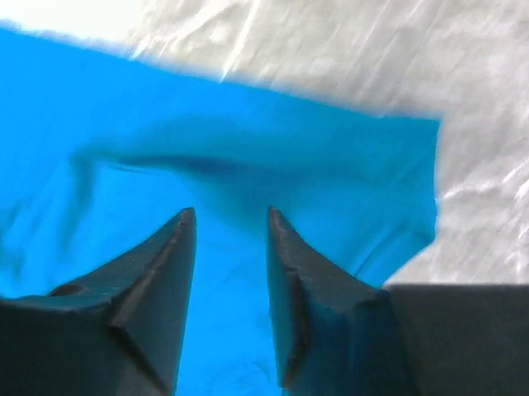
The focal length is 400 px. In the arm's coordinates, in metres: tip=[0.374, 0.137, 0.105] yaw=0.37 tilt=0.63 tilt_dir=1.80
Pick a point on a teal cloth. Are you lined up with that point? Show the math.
Teal cloth: at (216, 151)
Spot straight below the gripper: (220, 162)
Offset right in the picture ≈ -0.002 m
Offset up in the picture ≈ 0.007 m
Picture right, in the arm's axes = (cos(yaw), sin(yaw)) = (cos(0.37), sin(0.37)) = (0.932, 0.362)
Picture up, in the arm's axes = (-sin(yaw), cos(yaw)) = (-0.362, 0.932)
Move = offset right × picture right + offset up × picture up = -0.002 × (0.932, 0.362) + 0.007 × (-0.362, 0.932) = (-0.004, 0.006) m
Target = tip + move = (0.374, 0.137) + (-0.004, 0.006) = (0.370, 0.143) m
Length of the move = √((-0.004)² + 0.006²) = 0.007 m
Lined up (within 0.02 m)? 0.007 < 0.02, so yes
